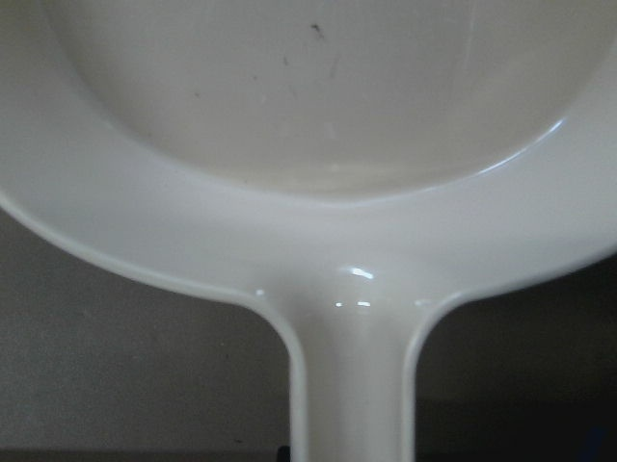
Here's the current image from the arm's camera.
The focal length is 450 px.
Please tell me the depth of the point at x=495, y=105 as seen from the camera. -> 16.3 centimetres
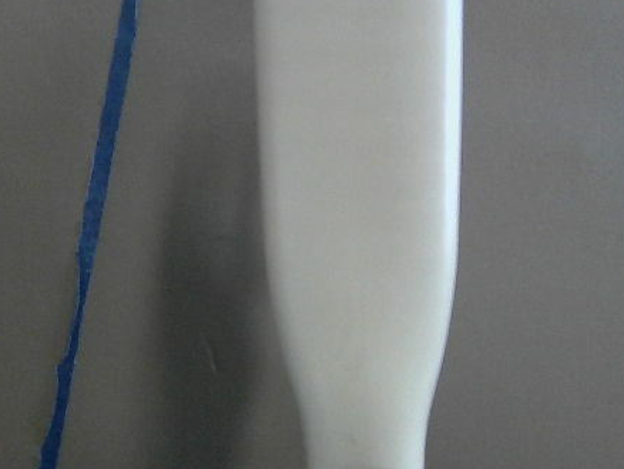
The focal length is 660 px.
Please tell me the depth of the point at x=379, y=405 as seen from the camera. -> 16.1 centimetres
